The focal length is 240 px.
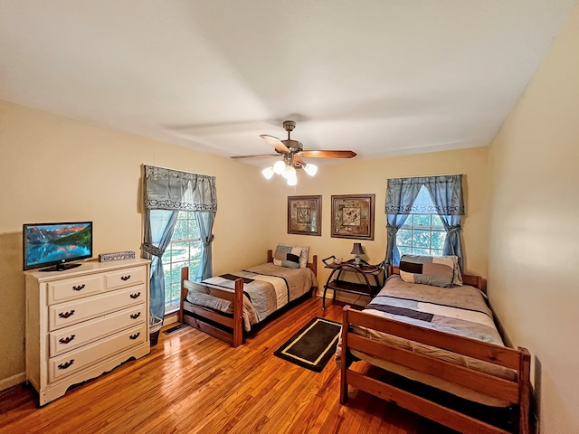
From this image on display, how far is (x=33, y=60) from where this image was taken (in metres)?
1.42

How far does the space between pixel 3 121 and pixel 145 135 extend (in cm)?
108

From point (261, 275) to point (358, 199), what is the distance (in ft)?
6.40

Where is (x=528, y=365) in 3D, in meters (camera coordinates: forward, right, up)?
(1.28, 1.28, -0.80)

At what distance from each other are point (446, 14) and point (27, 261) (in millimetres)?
3179

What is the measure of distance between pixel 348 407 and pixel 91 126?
137 inches

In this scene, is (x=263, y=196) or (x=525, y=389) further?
(x=263, y=196)

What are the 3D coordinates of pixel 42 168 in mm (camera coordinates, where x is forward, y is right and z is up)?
(2135, -2197, 431)

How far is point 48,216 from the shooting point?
2.17 meters

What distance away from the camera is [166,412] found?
1766mm

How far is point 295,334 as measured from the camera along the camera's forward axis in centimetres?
292

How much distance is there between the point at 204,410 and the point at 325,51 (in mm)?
2547

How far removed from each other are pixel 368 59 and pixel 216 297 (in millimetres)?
2741

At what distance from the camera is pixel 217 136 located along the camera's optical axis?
9.24 feet

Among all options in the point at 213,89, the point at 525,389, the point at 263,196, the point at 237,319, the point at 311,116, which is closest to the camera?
the point at 525,389

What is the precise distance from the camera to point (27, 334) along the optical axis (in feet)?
6.67

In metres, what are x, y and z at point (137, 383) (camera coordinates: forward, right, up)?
(2.06, -1.31, -1.43)

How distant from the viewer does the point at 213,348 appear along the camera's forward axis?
103 inches

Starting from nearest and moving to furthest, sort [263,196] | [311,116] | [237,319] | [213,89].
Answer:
[213,89] < [311,116] < [237,319] < [263,196]

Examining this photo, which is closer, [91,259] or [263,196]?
[91,259]

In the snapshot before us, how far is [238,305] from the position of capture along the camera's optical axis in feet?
8.68

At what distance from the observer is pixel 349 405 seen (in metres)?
1.86

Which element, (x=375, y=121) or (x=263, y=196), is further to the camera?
(x=263, y=196)
